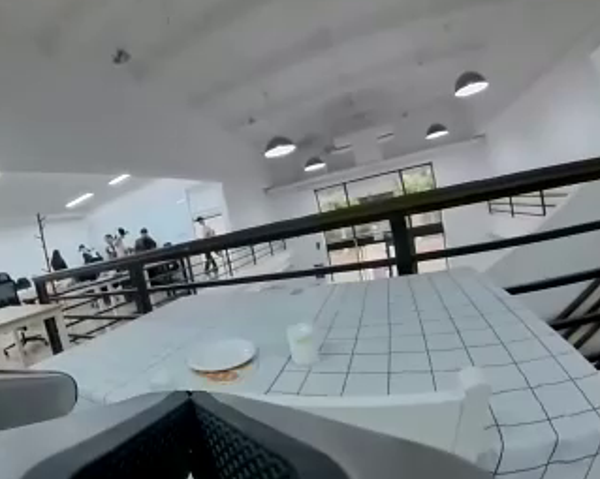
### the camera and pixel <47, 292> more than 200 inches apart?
No.

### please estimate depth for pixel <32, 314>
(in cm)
Approx. 137.8 centimetres.

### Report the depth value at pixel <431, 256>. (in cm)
Approx. 112.7 centimetres.

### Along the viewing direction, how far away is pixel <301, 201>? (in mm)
Approx. 6263 millimetres.

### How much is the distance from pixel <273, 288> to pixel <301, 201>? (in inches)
Approx. 204.7 inches.

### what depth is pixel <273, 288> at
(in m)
Approx. 1.163 metres.

